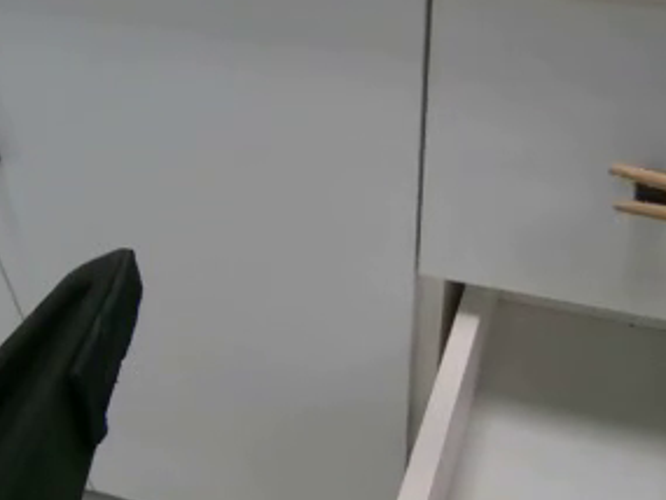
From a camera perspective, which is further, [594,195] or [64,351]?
[594,195]

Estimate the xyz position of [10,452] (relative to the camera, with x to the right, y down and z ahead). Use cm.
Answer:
(-3.6, 2.3, 8.6)

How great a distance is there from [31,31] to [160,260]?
19.1 centimetres

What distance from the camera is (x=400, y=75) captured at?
18.79 inches

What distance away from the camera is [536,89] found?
0.46 metres

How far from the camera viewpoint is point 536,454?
0.64 meters

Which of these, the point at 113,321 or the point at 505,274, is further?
the point at 505,274

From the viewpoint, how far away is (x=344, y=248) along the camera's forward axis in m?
0.57

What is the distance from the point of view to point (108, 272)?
12.3 centimetres

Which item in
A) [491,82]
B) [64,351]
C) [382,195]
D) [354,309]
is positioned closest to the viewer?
[64,351]

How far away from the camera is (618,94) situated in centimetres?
44.0

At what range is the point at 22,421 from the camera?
0.09m

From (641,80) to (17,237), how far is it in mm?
514

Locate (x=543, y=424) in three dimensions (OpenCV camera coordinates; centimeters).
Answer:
(18.9, 15.6, 65.9)

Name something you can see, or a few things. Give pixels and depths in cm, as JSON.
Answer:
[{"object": "drawer", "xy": [431, 449], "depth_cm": 48.8}]

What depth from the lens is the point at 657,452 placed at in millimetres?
633

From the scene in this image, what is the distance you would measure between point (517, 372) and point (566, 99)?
12.86 inches

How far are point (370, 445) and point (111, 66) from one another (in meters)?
0.38
